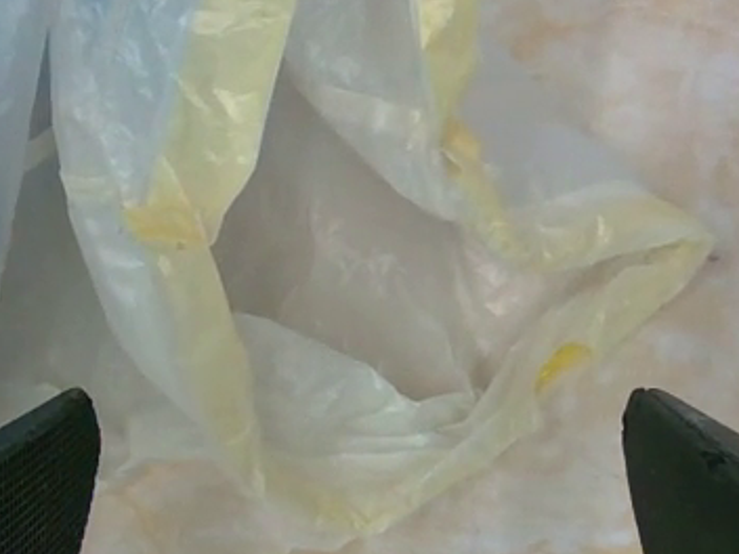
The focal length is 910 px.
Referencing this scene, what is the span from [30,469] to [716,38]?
0.38 metres

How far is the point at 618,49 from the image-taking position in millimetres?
406

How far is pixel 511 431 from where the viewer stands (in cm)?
33.3

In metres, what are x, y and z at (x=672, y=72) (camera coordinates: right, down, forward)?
(0.134, -0.090, 0.403)

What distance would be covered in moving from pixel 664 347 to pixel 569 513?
0.08 m

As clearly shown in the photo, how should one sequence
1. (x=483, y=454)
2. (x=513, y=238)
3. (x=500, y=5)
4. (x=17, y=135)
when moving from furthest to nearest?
(x=500, y=5) → (x=483, y=454) → (x=513, y=238) → (x=17, y=135)

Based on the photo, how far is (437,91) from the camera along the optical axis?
0.27m

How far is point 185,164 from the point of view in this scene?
240 mm

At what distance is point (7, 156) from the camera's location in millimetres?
233

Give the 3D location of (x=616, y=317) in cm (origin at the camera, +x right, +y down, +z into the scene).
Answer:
(9.5, 1.6, 35.1)

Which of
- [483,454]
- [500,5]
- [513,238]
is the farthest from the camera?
[500,5]

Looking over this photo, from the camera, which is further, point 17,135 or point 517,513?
point 517,513

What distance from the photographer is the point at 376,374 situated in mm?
330

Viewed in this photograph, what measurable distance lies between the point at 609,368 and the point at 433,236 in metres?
0.09

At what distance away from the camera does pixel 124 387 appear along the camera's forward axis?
33.3 centimetres

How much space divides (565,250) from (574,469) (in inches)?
3.82

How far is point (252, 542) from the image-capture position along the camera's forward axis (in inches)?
13.77

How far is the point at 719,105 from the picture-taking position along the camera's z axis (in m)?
0.40

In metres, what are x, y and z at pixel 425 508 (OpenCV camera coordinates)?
(0.022, 0.090, 0.352)

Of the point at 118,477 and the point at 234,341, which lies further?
the point at 118,477

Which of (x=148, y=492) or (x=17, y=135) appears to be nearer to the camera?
(x=17, y=135)

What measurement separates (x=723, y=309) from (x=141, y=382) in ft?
0.77

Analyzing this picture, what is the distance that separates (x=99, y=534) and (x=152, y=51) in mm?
201
